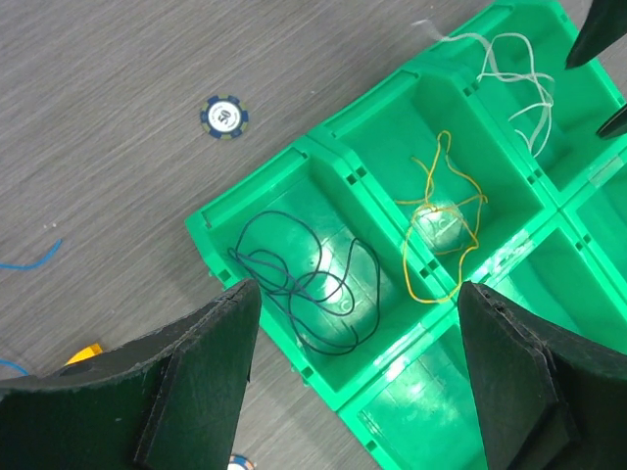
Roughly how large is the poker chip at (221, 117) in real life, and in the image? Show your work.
Actual size ≈ 4.0 cm
Edge pixels: (200, 117), (248, 117)
Size in pixels = 248 - 200 = 48 px
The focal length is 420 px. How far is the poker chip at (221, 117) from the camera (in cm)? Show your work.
Depth = focal length * actual size / size in pixels = 420 * 4.0 / 48 = 35.0 cm
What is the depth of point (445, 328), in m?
0.321
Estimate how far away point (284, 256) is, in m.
0.369
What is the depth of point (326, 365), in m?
0.360
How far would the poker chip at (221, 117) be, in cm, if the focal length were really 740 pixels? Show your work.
Depth = focal length * actual size / size in pixels = 740 * 4.0 / 48 = 61.7 cm
